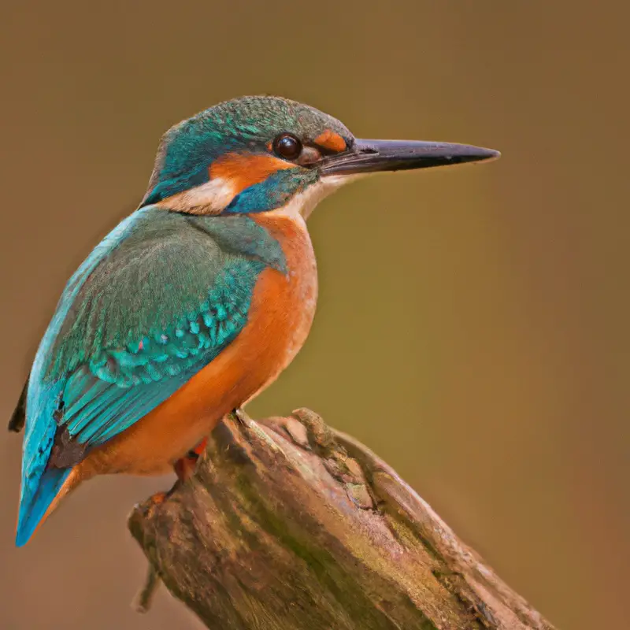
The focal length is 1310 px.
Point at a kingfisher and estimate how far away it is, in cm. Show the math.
Position in the image: (190, 297)
Opposite edges: (17, 545), (336, 120)
Span in the image = √((336 − 17)² + (545 − 120)²) = 531 px
True span ≈ 13.0 cm
Depth = focal length × true span ÷ span in the image = 1310 × 13.0 ÷ 531 = 32.1 cm
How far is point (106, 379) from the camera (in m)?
0.309
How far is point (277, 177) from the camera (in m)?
0.357
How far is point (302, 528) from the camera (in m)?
0.293
